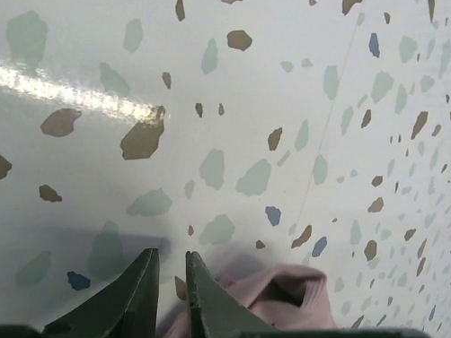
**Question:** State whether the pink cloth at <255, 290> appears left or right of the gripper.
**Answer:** Easy: right.

